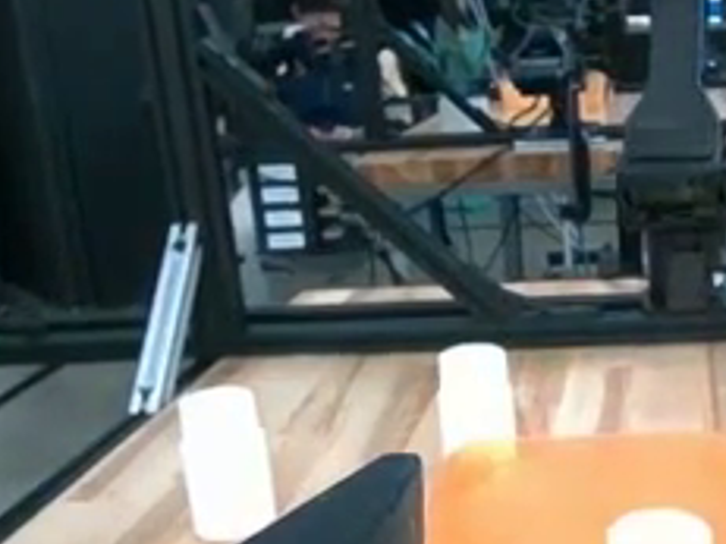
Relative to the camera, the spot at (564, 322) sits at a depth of 77.4cm.
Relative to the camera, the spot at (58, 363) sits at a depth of 88.7cm.
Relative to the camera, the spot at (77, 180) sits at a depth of 388.7cm.
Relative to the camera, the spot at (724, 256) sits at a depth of 73.9cm.
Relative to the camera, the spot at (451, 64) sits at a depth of 206.6cm.
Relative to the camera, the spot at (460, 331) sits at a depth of 79.4cm.
